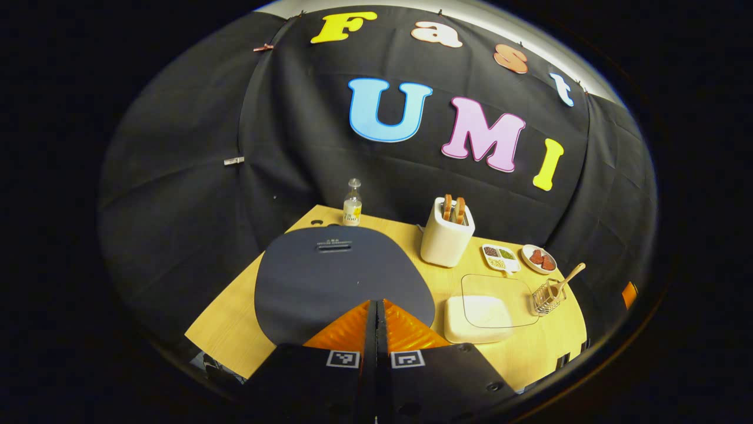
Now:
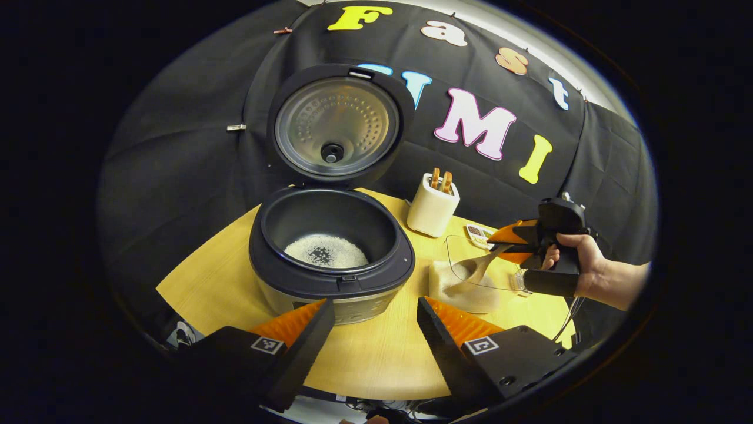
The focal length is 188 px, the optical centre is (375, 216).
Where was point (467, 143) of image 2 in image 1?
[477, 158]
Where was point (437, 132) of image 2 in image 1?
[445, 149]
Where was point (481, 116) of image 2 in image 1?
[489, 126]
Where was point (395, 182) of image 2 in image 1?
[405, 207]
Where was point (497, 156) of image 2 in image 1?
[510, 168]
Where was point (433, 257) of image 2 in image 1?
[449, 290]
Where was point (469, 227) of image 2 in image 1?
[486, 247]
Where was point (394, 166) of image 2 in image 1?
[402, 190]
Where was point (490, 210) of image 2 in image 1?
[506, 225]
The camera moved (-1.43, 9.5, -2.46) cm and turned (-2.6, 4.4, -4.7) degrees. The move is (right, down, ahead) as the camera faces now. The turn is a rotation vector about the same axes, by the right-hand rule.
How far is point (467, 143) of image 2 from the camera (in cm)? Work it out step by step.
Same point in image 1: (477, 158)
Lens distortion: too large to triangulate
Depth by eye ≈ 70.4 cm
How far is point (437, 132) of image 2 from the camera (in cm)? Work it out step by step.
Same point in image 1: (445, 149)
Lens distortion: too large to triangulate
Depth by eye ≈ 69.5 cm
